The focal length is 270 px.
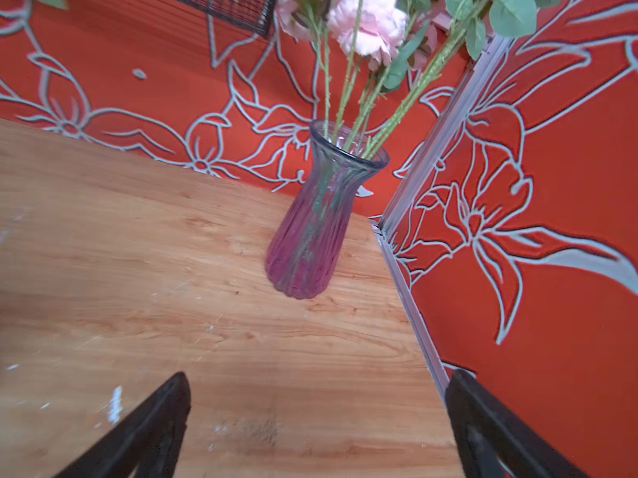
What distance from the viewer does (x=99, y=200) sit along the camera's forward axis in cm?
40.1

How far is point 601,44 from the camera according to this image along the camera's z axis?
13.00 inches

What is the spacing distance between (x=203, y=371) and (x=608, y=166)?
500 millimetres

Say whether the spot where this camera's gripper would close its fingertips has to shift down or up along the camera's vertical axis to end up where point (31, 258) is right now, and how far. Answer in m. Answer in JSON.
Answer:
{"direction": "up", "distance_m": 0.027}

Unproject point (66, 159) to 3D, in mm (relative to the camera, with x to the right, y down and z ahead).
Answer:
(-417, -123, 438)

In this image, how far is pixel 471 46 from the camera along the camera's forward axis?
25.4cm

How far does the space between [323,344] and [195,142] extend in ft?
1.46

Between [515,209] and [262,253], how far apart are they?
39.7 centimetres

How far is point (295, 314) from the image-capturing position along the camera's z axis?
381mm

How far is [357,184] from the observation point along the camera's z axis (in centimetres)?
30.5

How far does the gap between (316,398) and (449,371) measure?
273 mm

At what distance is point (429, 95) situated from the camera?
53.0 cm

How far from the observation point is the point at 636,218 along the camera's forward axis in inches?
10.92

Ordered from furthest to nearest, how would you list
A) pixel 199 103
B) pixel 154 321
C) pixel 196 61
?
pixel 199 103 → pixel 196 61 → pixel 154 321

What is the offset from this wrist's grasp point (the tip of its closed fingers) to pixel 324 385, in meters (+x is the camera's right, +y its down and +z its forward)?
(0.008, 0.115, 0.227)

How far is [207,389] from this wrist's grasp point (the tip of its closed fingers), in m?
0.23

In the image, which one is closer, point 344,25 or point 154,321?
point 344,25

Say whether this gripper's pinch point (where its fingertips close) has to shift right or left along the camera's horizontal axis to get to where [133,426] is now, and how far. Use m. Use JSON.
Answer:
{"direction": "left", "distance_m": 0.047}

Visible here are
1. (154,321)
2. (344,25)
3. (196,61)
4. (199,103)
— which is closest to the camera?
(344,25)

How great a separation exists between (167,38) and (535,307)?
0.68 m

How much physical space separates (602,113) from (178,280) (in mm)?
561

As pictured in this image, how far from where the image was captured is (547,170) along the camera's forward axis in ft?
1.20

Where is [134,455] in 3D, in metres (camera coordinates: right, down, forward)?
(-0.046, 0.051, 0.068)

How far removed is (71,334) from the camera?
0.27 metres

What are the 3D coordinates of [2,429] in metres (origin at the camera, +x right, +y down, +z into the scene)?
(-0.241, 0.136, 0.208)

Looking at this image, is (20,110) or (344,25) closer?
(344,25)
